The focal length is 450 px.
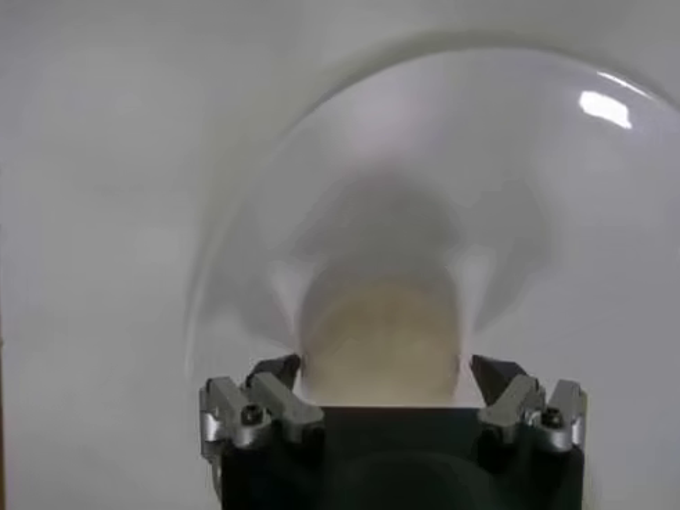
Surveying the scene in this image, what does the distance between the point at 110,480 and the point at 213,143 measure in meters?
0.188

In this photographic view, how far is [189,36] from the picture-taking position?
0.249 m

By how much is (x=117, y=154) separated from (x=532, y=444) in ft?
0.784

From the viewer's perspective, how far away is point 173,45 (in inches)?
9.80

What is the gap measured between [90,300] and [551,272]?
0.822 ft

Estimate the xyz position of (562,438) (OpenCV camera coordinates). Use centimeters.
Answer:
(7.0, 5.7, 13.7)

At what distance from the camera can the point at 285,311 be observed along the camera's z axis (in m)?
0.241

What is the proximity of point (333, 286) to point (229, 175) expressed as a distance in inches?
3.22

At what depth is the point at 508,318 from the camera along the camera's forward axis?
0.806ft

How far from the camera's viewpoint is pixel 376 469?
0.428ft

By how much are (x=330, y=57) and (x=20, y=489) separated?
0.927 ft

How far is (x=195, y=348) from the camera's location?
235mm

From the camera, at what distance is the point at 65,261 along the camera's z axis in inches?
9.75

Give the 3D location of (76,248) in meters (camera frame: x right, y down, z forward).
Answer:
(-0.139, -0.003, 0.248)

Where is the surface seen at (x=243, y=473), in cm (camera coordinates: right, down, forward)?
(-2.8, 6.3, 13.3)

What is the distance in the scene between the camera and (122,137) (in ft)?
0.815

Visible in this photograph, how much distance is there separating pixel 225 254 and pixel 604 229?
20.6 centimetres

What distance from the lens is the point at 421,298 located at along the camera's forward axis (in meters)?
0.243
